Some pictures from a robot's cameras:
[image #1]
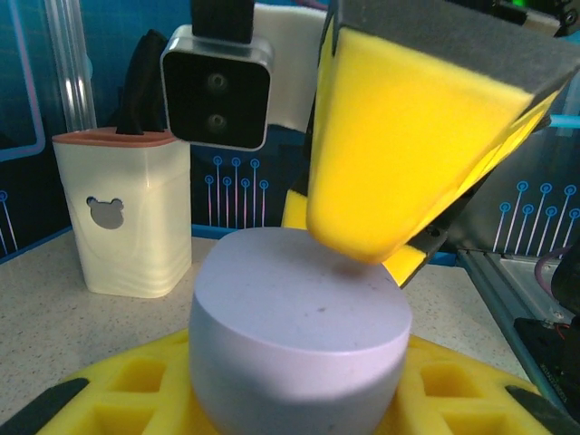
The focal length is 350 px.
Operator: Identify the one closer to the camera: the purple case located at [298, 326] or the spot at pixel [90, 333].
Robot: the purple case located at [298, 326]
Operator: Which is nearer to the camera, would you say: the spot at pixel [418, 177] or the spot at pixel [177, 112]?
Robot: the spot at pixel [418, 177]
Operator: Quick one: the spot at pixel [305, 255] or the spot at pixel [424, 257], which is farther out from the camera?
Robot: the spot at pixel [424, 257]
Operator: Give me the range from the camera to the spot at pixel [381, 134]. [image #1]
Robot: ~5.7 centimetres
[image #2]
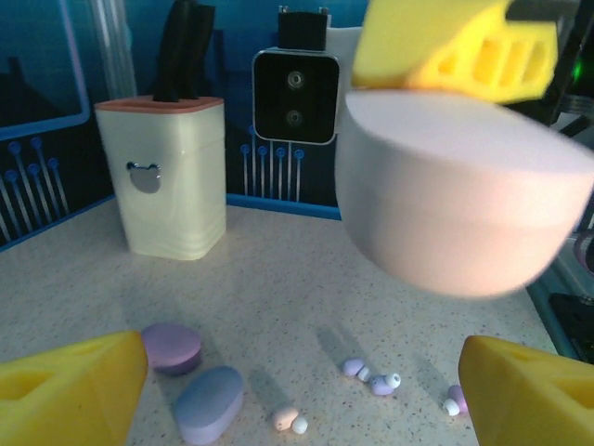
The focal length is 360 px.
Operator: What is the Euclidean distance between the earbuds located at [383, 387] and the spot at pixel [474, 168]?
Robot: ~29.8 centimetres
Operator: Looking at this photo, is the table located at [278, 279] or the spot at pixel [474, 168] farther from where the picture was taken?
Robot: the table located at [278, 279]
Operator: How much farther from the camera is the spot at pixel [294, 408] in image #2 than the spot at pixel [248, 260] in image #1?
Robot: 22.0 centimetres
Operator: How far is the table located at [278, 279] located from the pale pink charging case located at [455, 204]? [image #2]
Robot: ~42.3 centimetres
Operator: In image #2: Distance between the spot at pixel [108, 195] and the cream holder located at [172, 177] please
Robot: ~38.0 centimetres
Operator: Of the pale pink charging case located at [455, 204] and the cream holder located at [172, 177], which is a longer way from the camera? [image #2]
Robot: the cream holder
